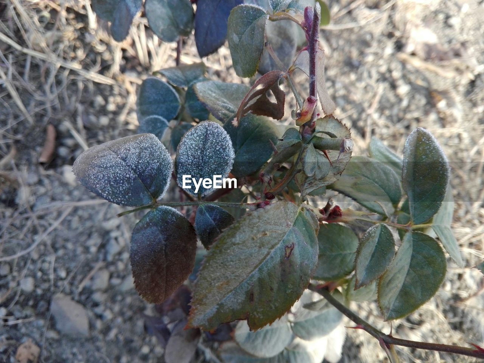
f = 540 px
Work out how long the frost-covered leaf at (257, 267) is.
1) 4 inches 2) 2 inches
2) 2 inches
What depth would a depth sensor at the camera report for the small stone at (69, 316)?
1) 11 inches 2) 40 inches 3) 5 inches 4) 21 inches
1) 11 inches
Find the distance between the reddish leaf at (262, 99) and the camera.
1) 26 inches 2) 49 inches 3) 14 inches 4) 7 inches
4) 7 inches
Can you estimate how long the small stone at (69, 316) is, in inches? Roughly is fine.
1 inch
